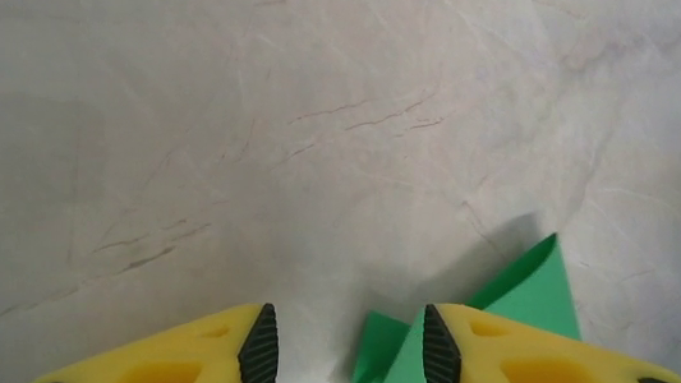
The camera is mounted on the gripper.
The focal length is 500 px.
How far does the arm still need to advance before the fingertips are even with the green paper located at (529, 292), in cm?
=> approximately 3.7 centimetres
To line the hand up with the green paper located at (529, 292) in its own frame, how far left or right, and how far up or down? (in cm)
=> 5.0 centimetres to the right and 2.6 centimetres down
